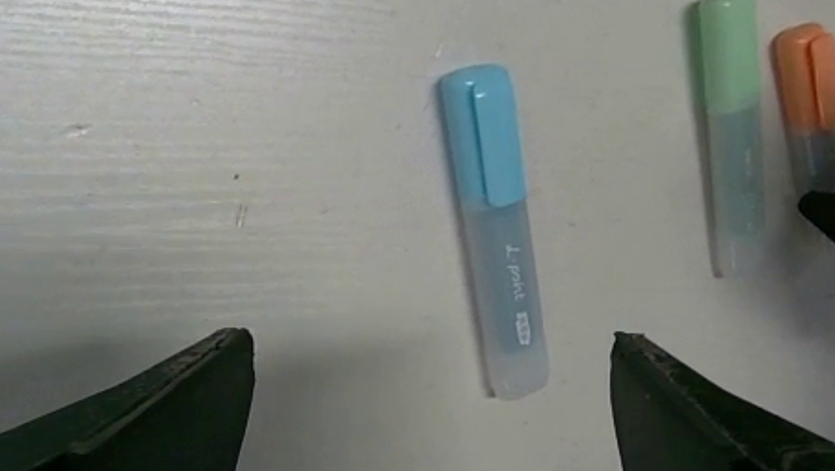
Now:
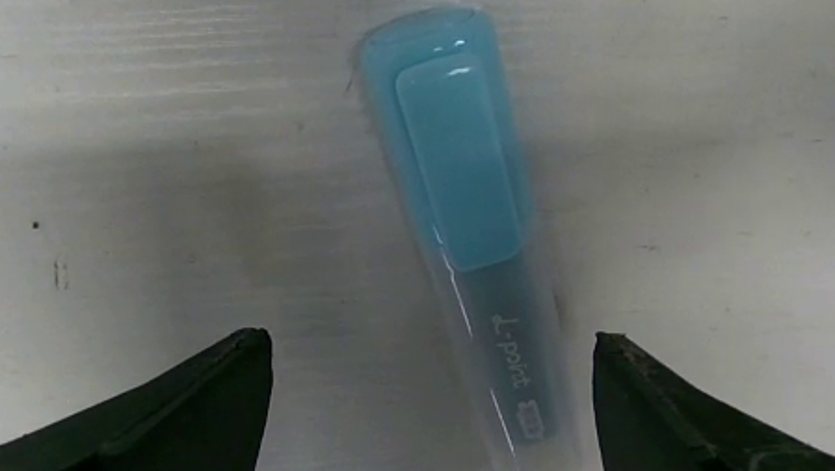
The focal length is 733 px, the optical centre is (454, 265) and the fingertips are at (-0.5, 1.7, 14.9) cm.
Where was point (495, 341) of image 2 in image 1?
[506, 264]
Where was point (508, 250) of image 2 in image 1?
[520, 194]
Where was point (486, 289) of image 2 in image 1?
[504, 225]
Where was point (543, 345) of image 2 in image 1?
[532, 268]
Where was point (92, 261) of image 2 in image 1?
[262, 207]
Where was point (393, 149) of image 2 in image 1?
[460, 134]
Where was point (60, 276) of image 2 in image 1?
[240, 216]
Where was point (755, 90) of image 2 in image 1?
[615, 130]
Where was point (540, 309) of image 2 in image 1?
[532, 241]
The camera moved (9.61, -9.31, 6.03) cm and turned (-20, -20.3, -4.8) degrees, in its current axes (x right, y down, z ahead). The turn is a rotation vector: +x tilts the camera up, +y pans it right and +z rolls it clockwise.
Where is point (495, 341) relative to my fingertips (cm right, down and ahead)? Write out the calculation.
Match in image 1: (506, 264)
Lens distortion: small
Corrected for the turn = (506, 264) rotated by (20, 20.3, 4.8) degrees = (814, -2)
Shift in y = -2 - 341 = -343 px
Pixels from centre = -2 - 265 = -267 px
Depth = (focal length * move down - pixels from centre * move ahead) / shift = (733 * (-9.31) - (-267) * 6.03) / (-343) = (-6824.23 - (-1610.01)) / (-343) = -5214.22 / (-343) = 15.2 cm
Right of the camera = (x - centre x) * depth / focal length = (495 - 454) * 15.2 / 733 = 0.9 cm
Down from the camera = (y - centre y) * depth / focal length = (341 - 265) * 15.2 / 733 = 1.6 cm
Offset = (right, down, depth) - fingertips = (0.9, 1.6, 15.2) - (-0.5, 1.7, 14.9) = (1.4, -0.1, 0.3) cm
Between the fingers? yes
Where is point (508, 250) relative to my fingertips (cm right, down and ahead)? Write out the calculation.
Match in image 1: (520, 194)
Lens distortion: small
Corrected for the turn = (520, 194) rotated by (20, 20.3, 4.8) degrees = (849, -93)
Shift in y = -93 - 250 = -343 px
Pixels from centre = -93 - 265 = -358 px
Depth = (focal length * move down - pixels from centre * move ahead) / shift = (733 * (-9.31) - (-358) * 6.03) / (-343) = (-6824.23 - (-2158.74)) / (-343) = -4665.49 / (-343) = 13.6 cm
Right of the camera = (x - centre x) * depth / focal length = (508 - 454) * 13.6 / 733 = 1.0 cm
Down from the camera = (y - centre y) * depth / focal length = (250 - 265) * 13.6 / 733 = -0.3 cm
Offset = (right, down, depth) - fingertips = (1.0, -0.3, 13.6) - (-0.5, 1.7, 14.9) = (1.5, -2.0, -1.3) cm
Between the fingers? no
